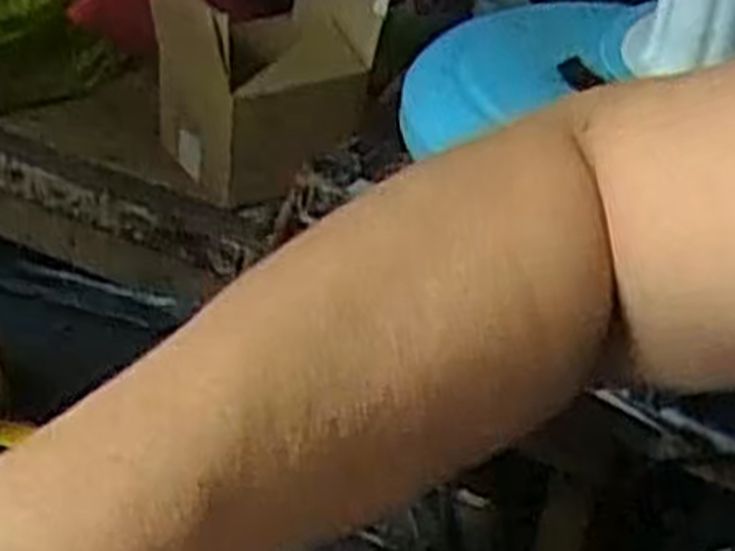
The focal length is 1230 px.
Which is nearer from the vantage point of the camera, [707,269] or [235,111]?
[707,269]

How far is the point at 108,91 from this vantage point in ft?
3.63

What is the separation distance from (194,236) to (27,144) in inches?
8.35

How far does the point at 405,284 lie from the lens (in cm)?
28.0

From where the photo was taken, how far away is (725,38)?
748 millimetres

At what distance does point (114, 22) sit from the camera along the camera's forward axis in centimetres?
108.8

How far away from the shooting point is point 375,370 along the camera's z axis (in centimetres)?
27.4

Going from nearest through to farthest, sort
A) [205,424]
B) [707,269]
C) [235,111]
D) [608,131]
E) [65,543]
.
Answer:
[65,543], [205,424], [707,269], [608,131], [235,111]

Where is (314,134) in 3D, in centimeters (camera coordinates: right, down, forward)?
(-4.4, -11.8, 102.0)

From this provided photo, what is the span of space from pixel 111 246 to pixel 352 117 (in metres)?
0.23

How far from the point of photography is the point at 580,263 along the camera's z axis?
0.29m

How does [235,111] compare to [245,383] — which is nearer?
[245,383]

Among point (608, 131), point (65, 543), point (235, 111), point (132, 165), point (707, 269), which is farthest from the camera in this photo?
point (132, 165)

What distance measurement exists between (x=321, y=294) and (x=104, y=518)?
0.254 feet

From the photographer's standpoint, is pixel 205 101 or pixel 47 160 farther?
pixel 47 160

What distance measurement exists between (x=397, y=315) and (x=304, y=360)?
0.079 ft

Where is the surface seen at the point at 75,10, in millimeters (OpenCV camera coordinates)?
(-252, -229, 1043)

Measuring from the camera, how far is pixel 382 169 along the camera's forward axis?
731 millimetres

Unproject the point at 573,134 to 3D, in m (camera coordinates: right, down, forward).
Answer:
(0.053, -0.036, 0.317)

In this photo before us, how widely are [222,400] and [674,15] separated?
0.54 metres

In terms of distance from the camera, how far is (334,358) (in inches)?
10.66

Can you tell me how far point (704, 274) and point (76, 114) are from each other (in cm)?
88.8

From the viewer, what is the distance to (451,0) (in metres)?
1.95
